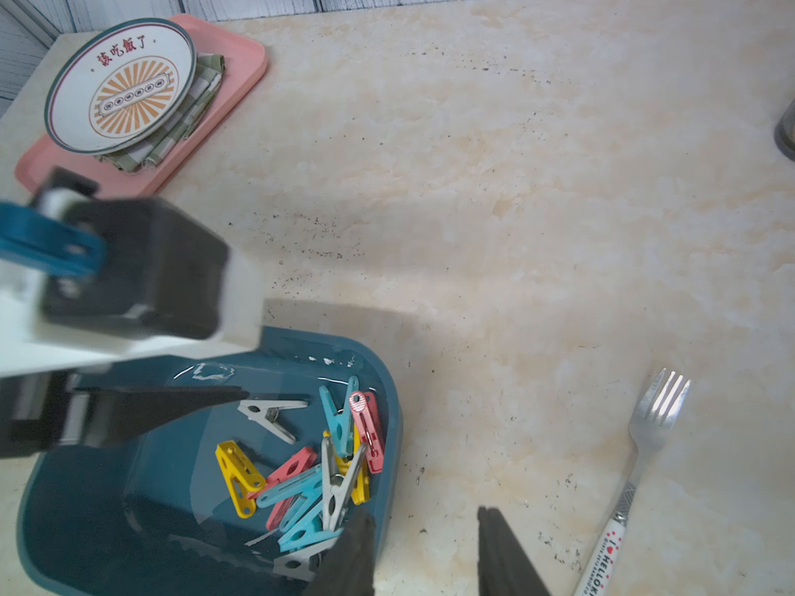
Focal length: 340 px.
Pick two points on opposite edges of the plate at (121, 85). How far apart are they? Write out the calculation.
Physical size ≈ 19.8 cm
Edge pixels: (55, 143), (184, 30)
Apparent size = √((184 − 55)² + (143 − 30)²) = 171 px
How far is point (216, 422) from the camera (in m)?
0.28
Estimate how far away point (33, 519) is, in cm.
21.6
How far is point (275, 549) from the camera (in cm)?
24.3
